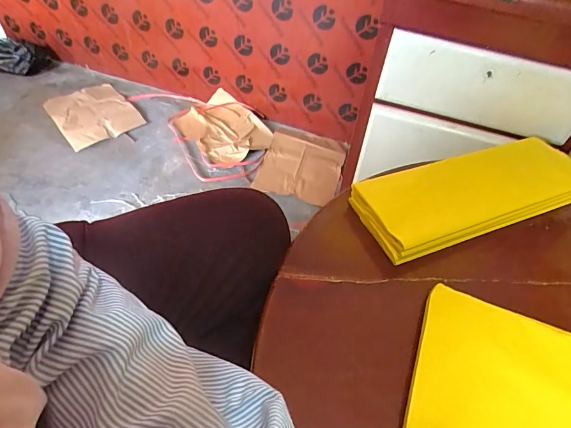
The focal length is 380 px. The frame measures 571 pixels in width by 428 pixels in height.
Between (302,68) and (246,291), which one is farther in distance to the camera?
(302,68)

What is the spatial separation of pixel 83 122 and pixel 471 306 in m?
1.465

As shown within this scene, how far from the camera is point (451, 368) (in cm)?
37.7

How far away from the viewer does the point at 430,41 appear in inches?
24.37

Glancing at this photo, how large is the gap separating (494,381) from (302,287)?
211 mm

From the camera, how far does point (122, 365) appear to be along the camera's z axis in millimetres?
248

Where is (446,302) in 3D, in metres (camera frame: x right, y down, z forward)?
(0.178, 0.098, 0.423)

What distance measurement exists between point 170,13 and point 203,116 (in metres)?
0.370

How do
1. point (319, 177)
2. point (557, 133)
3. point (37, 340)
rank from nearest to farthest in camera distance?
point (37, 340), point (557, 133), point (319, 177)

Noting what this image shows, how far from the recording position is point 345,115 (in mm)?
1377

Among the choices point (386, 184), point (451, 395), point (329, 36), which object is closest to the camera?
point (451, 395)

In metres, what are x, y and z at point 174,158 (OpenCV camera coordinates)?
(-0.380, -0.192, 1.314)

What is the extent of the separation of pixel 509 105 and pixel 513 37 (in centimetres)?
11.4

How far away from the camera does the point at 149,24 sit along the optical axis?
4.604 feet

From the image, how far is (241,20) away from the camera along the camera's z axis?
1261mm

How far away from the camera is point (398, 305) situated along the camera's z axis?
434 millimetres

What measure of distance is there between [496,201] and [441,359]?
0.243 metres

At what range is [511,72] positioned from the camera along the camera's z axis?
2.033 ft

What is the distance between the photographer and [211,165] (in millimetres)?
1353

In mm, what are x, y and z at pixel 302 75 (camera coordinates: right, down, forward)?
(59, -479, 1326)

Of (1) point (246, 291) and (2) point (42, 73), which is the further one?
(2) point (42, 73)

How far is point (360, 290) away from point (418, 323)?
0.238 feet

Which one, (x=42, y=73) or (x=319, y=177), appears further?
(x=42, y=73)
